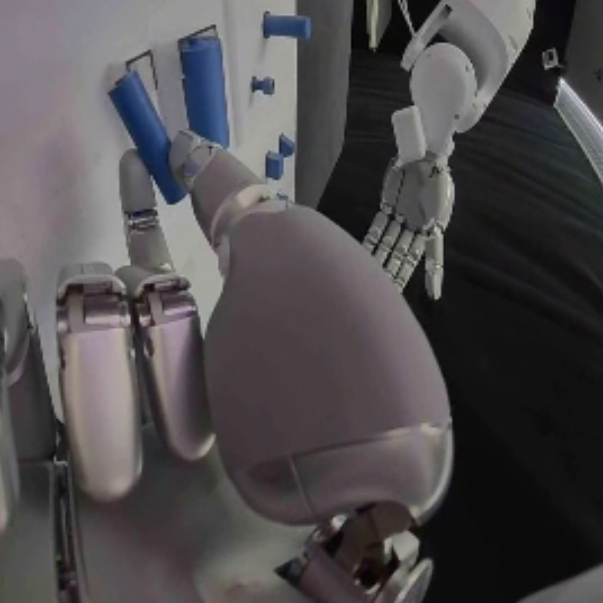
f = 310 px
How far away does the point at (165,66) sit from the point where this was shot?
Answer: 14.4 centimeters
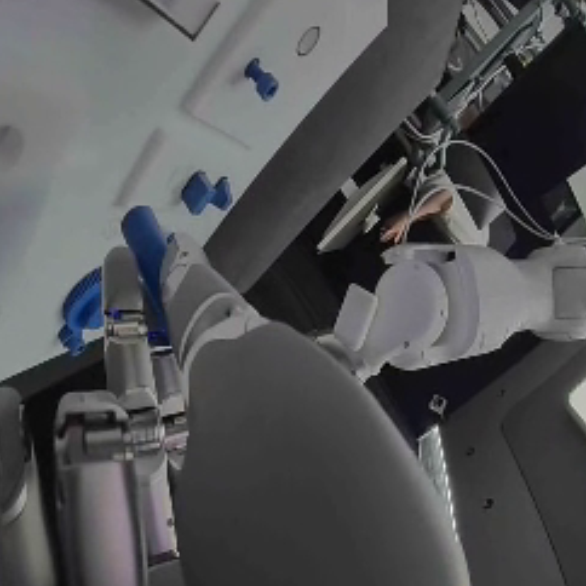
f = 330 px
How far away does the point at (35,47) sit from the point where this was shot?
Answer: 8.5 centimeters
